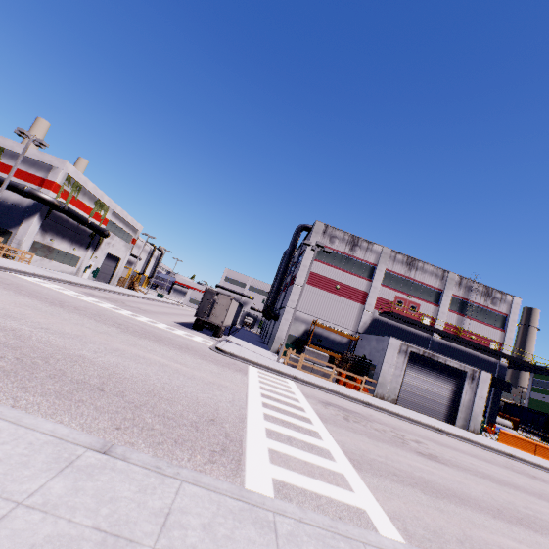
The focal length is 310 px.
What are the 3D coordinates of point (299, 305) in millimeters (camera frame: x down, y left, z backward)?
(3337, -2767, -33099)

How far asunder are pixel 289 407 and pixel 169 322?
60.8 ft

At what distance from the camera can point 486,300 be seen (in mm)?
34698

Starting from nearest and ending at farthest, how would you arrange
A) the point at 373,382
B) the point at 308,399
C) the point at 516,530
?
the point at 516,530
the point at 308,399
the point at 373,382

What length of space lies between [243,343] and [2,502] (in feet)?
89.0

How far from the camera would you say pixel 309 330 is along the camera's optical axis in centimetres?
3268

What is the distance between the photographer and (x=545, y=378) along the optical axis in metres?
72.8

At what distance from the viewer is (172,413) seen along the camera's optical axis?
7265 millimetres

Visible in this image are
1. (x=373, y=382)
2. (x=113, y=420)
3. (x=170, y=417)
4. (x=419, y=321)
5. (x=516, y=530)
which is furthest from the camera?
(x=419, y=321)

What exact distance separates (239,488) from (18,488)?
2602 millimetres

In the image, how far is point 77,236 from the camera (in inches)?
1528

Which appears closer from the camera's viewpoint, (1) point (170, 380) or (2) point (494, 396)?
(1) point (170, 380)

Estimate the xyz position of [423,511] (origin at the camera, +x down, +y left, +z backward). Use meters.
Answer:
(5.14, -3.24, -6.80)

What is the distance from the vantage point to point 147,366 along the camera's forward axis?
1051 centimetres

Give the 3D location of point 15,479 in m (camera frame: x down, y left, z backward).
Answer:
(2.07, 2.62, -3.29)

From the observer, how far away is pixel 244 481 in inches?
212

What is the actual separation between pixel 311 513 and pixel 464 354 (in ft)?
117

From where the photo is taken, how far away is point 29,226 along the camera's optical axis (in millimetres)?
31067

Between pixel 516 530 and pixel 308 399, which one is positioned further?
pixel 308 399

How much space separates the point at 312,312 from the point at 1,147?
35.8 m

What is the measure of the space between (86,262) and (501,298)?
169 feet

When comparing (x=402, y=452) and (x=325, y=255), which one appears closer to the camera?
(x=402, y=452)

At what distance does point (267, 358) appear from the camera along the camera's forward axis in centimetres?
2437
